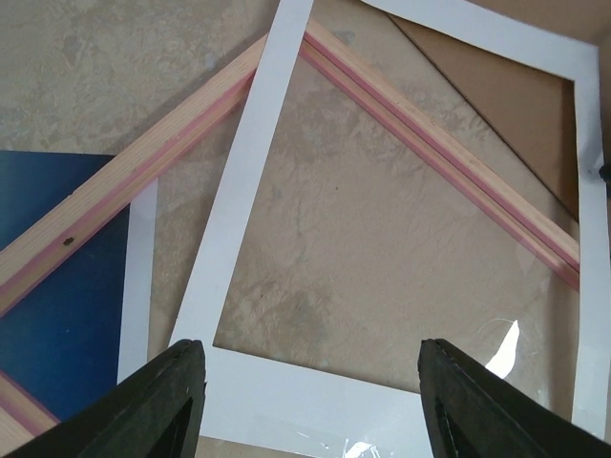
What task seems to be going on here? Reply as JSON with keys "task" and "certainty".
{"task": "handling or assembling a flat white-bordered frame with a clear middle", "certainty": "low"}
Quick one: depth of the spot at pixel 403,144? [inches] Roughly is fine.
12 inches
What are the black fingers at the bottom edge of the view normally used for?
They're gripper fingers, used for grasping and holding objects.
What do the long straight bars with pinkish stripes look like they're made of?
They look like wood, with visible grain and a knot in one of them.
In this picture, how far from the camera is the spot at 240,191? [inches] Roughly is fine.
10 inches
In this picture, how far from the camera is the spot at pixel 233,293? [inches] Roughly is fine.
10 inches
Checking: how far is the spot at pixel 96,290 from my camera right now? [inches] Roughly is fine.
9 inches
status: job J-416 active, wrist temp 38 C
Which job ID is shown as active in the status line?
Job J-416
